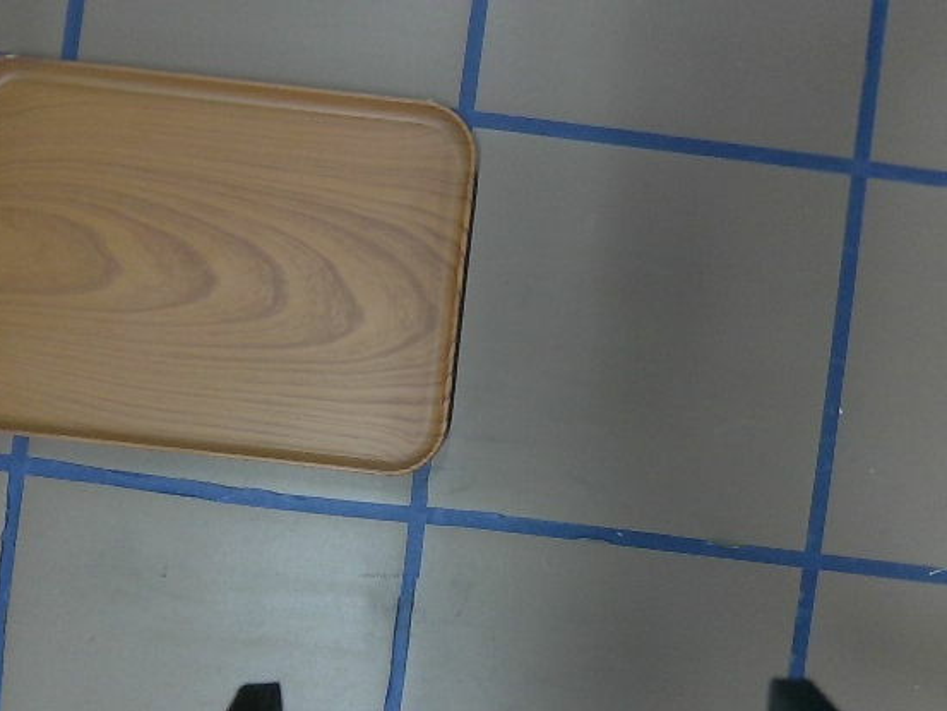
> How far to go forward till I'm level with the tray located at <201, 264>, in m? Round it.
0.33
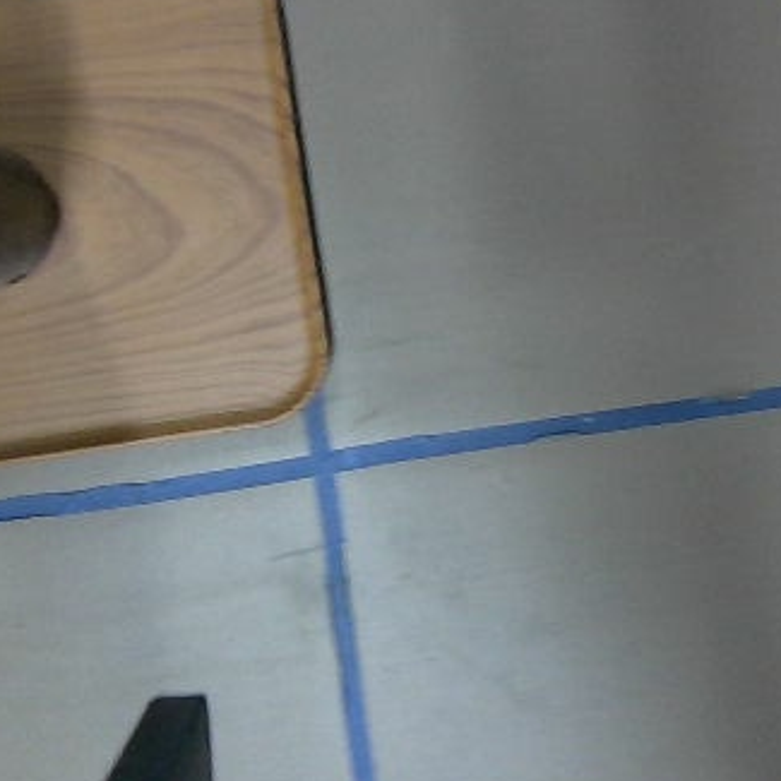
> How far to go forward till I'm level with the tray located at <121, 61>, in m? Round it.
0.35
